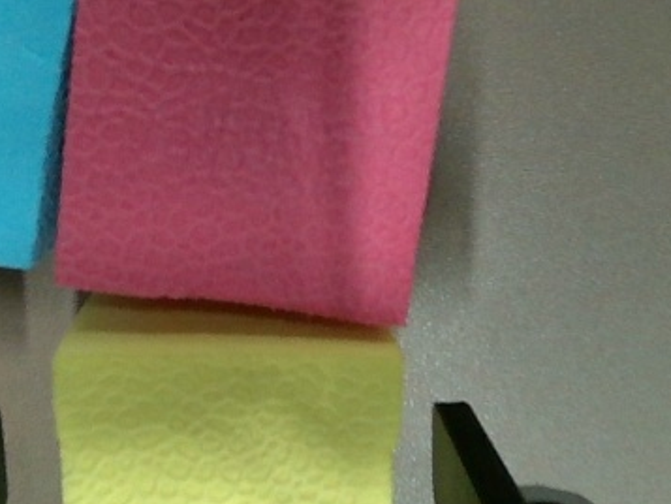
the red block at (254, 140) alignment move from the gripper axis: Right 0.008 meters and up 0.066 meters.
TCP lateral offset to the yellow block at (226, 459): Right 0.004 meters.
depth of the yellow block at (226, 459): 0.121 meters.
